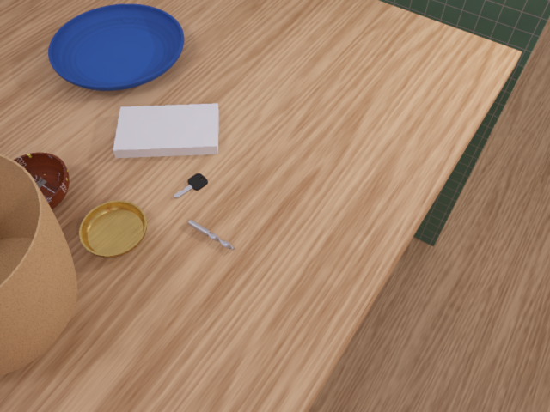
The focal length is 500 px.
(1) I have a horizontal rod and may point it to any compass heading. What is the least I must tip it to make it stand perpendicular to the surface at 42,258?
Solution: 1 deg
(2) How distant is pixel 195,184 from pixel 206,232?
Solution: 74 mm
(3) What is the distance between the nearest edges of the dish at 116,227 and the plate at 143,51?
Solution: 190 mm
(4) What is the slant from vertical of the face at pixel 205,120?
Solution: 90 deg
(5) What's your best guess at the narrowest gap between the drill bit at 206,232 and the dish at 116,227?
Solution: 46 mm
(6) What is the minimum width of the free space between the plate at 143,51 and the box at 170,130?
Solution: 33 mm
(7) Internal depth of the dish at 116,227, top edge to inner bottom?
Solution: 10 mm
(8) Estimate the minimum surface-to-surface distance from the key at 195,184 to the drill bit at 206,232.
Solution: 39 mm
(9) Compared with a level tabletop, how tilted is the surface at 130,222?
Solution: 0 deg
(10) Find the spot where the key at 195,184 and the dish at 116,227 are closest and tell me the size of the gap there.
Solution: 43 mm
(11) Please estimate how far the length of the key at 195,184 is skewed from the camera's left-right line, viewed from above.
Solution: 43 deg
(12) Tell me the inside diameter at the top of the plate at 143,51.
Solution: 192 mm
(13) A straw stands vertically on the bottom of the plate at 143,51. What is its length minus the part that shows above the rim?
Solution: 22 mm
